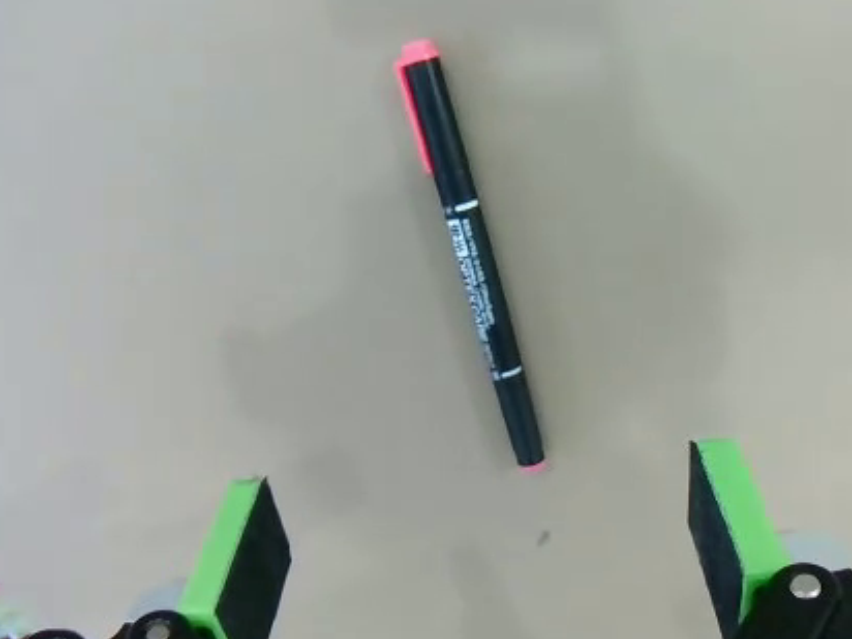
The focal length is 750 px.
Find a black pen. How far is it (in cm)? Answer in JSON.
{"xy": [418, 67], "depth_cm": 20.5}
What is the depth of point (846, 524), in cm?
24.1
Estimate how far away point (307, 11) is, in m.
0.213
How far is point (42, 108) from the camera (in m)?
0.225
